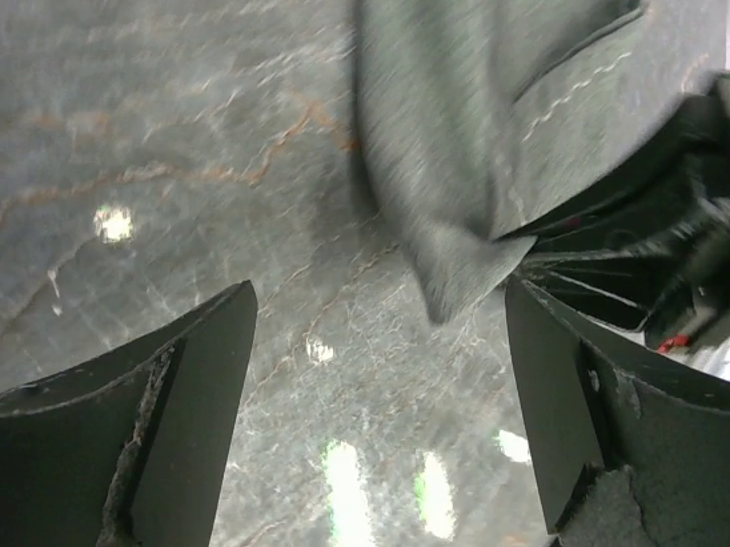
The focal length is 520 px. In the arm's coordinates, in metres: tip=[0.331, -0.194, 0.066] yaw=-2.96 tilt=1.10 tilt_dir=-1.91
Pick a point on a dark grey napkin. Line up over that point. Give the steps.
Dark grey napkin: at (501, 13)
Going straight down, the gripper lands at: (276, 282)
Gap right in the picture ≈ 0.133 m
Gap up in the picture ≈ 0.134 m
Picture right, in the arm's axes = (cos(yaw), sin(yaw)) = (cos(-2.96), sin(-2.96)) = (-0.984, -0.181)
Picture up, in the arm's axes = (-sin(yaw), cos(yaw)) = (0.181, -0.984)
Move = gap right × picture right + gap up × picture up = 0.133 × (-0.984, -0.181) + 0.134 × (0.181, -0.984) = (-0.107, -0.156) m
Target = tip + move = (0.331, -0.194) + (-0.107, -0.156) = (0.224, -0.350) m
Distance to move = √((-0.107)² + (-0.156)²) = 0.189 m
Lined up to begin with (within 0.02 m)? 0.189 ≥ 0.02, so no
